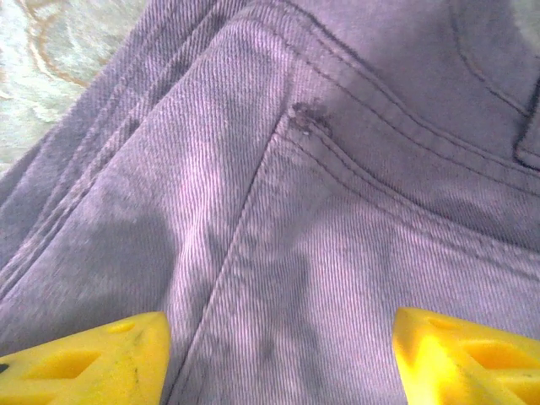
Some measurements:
Question: How much more must the gripper move forward for its fingers to be level with the trousers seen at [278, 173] in cm? Just the number.
Answer: 5.1

Question: Vertical offset of the trousers w.r.t. gripper axis, end-effector frame. Answer in cm.
Answer: up: 2.7

